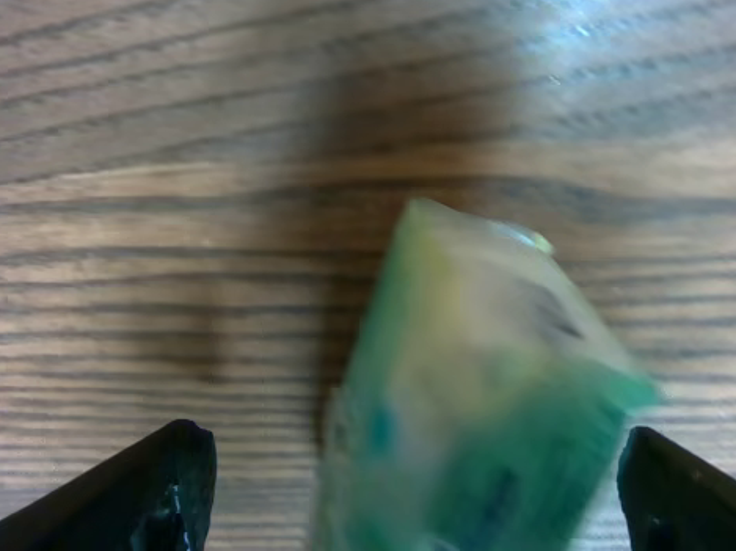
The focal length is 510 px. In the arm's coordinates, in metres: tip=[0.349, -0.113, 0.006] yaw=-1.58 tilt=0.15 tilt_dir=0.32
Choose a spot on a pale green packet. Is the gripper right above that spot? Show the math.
Pale green packet: pixel (495, 385)
Where the gripper would land: (410, 407)
Gap right in the picture: about 0.010 m
Gap up in the picture: about 0.036 m
Picture right, in the arm's axes = (cos(yaw), sin(yaw)) = (cos(-1.58), sin(-1.58)) = (-0.009, -1.000)
Picture up, in the arm's axes = (-sin(yaw), cos(yaw)) = (1.000, -0.009)
Move = gap right * picture right + gap up * picture up = 0.010 * (-0.009, -1.000) + 0.036 * (1.000, -0.009) = (0.036, -0.010) m
Goal = tip + move = (0.349, -0.113) + (0.036, -0.010) = (0.385, -0.123) m
Length of the move = sqrt(0.036^2 + (-0.010)^2) = 0.037 m
Lined up (within 0.02 m)? 0.037 >= 0.02, so no
